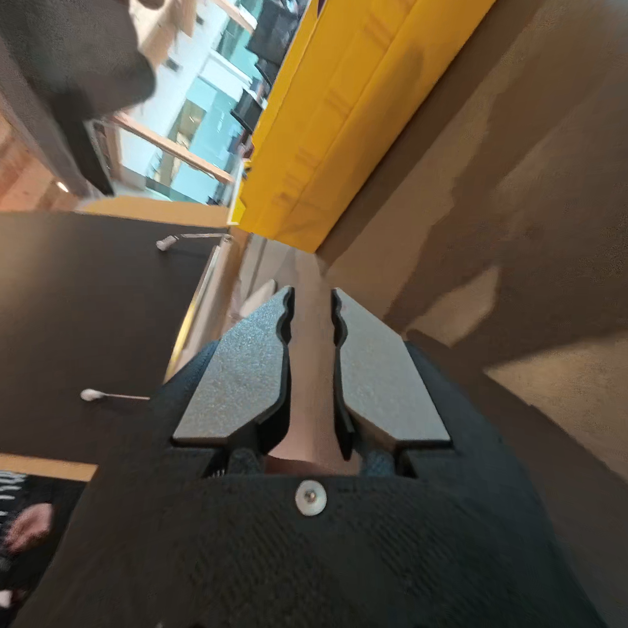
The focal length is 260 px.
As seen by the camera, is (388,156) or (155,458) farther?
(388,156)

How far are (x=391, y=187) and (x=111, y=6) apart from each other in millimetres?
192

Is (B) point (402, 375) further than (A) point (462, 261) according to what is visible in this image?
No

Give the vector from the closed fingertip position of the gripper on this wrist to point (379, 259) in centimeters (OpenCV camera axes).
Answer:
(5.2, -2.8, 5.4)

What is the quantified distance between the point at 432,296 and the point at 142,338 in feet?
0.94

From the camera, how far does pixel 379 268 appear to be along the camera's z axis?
0.20 metres

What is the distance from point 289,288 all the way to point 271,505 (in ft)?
0.31

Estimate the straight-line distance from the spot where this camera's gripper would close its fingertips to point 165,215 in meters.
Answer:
0.32

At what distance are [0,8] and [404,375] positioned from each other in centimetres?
18.7

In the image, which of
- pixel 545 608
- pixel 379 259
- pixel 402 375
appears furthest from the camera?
pixel 379 259

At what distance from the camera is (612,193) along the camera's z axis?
0.10m

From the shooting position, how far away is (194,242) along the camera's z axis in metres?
0.34

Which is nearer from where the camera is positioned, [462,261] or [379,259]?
[462,261]

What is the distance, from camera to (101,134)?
4.97m

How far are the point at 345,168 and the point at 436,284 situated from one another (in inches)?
6.34

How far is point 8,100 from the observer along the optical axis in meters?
0.10

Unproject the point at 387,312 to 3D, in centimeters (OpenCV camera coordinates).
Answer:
(5.0, -0.1, 17.9)

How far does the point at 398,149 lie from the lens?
23.6 cm

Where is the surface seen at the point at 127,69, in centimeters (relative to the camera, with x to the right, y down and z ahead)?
(-10.2, -13.4, 14.4)

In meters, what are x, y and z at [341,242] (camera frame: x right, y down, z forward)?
(0.028, -0.074, 0.272)

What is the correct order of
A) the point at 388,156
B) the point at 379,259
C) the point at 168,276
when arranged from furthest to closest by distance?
the point at 168,276
the point at 388,156
the point at 379,259

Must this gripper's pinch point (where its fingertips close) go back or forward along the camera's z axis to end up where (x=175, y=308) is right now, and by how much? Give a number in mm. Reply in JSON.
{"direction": "forward", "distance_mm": 148}

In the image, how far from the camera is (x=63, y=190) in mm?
4840

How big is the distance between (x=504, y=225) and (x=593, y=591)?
134 millimetres

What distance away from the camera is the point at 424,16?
0.595ft

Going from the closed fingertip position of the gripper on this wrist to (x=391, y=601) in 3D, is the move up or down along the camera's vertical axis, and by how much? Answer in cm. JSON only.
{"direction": "down", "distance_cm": 5.7}

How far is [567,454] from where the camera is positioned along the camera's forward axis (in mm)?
86
